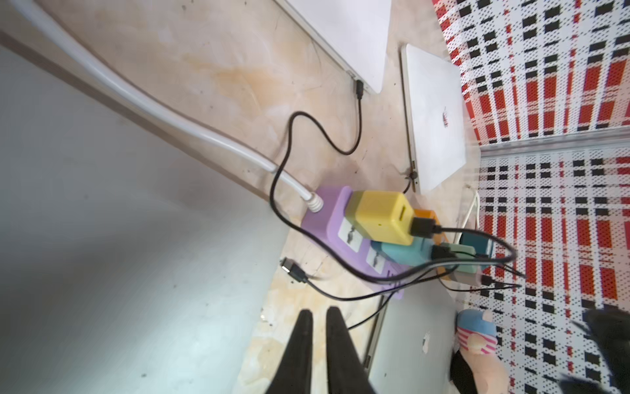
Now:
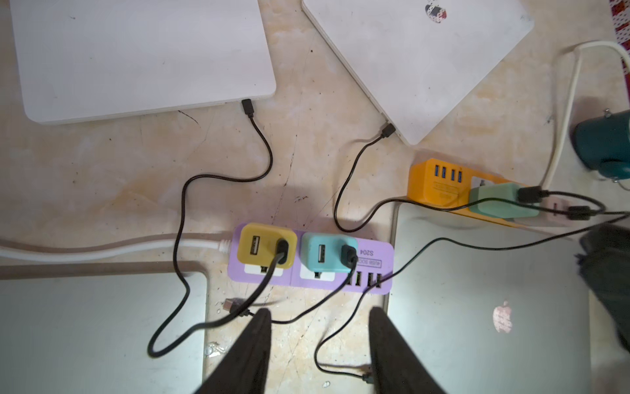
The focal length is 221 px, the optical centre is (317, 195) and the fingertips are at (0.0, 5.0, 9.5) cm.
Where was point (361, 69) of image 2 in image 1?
[415, 123]
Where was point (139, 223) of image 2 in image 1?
[238, 119]
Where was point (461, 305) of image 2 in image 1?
[413, 325]
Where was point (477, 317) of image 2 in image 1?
[417, 337]
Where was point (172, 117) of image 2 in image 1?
[306, 41]
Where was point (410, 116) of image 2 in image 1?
[425, 174]
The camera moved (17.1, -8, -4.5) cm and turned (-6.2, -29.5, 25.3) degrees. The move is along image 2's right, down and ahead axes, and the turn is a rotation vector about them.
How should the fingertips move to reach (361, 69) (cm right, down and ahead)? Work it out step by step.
Same point in image 1: (415, 123)
Lens distortion: small
With the camera's turn undone = (415, 123) rotated by (6.2, 29.5, -25.3) degrees = (540, -34)
Disparity in x = 540 - 361 = 179 px
Pixels from centre = 540 - 317 = 223 px
Depth = (focal length * move right - pixels from centre * move ahead) / disparity = (221 * 17.1 - 223 * (-4.5)) / 179 = (3779.1 - (-1003.5)) / 179 = 4782.6 / 179 = 26.7 cm
Right of the camera ~ 5.3 cm
Down from the camera ~ -14.2 cm
Offset = (right, down, depth) - fingertips = (5.3, -14.2, 26.7) - (0.0, 5.0, 9.5) = (5.3, -19.2, 17.2) cm
Is that point where the fingertips would close? no
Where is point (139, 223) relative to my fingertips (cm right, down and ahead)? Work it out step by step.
Same point in image 1: (238, 119)
Lens distortion: small
With the camera's turn undone = (238, 119) rotated by (6.2, 29.5, -25.3) degrees = (322, 114)
Disparity in x = 322 - 139 = 183 px
Pixels from centre = 322 - 317 = 5 px
Depth = (focal length * move right - pixels from centre * move ahead) / disparity = (221 * 17.1 - 5 * (-4.5)) / 183 = (3779.1 - (-22.5)) / 183 = 3801.6 / 183 = 20.8 cm
Right of the camera = (x - centre x) * depth / focal length = (139 - 317) * 20.8 / 221 = -16.8 cm
Down from the camera = (y - centre y) * depth / focal length = (223 - 195) * 20.8 / 221 = 2.6 cm
Offset = (right, down, depth) - fingertips = (-16.8, 2.6, 20.8) - (0.0, 5.0, 9.5) = (-16.8, -2.4, 11.3) cm
Is that point where the fingertips would close? no
